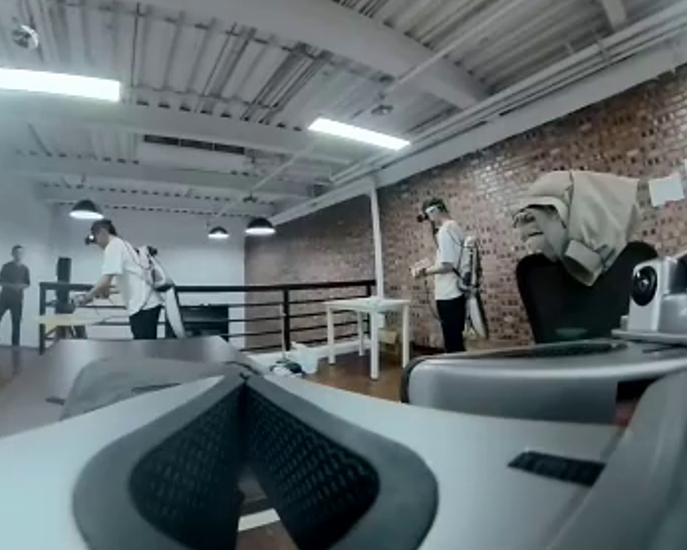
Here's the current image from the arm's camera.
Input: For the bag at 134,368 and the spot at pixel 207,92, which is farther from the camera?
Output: spot at pixel 207,92
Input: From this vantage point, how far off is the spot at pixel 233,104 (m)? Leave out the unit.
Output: 2.78
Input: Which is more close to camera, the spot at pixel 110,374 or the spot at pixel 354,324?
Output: spot at pixel 110,374
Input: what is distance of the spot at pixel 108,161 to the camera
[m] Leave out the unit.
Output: 3.45
